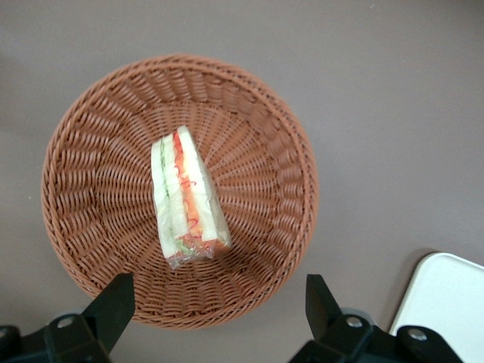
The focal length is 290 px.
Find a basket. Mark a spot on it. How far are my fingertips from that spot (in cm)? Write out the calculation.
Where the fingertips would meet: pixel (222, 279), depth ≈ 16.3 cm
Basket: pixel (91, 137), depth ≈ 32.4 cm
Forward = object depth − fingertip depth = 32.4 − 16.3 = 16.1 cm
Right of the fingertips ≈ -15.7 cm
Down from the fingertips ≈ -10.6 cm
Straight-line distance = √(forward² + right² + down²) = √(16.1² + (-15.7)² + (-10.6)²) = 24.9 cm
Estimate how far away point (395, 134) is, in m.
0.37
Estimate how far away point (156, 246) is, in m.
0.35
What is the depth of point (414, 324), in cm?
38.7
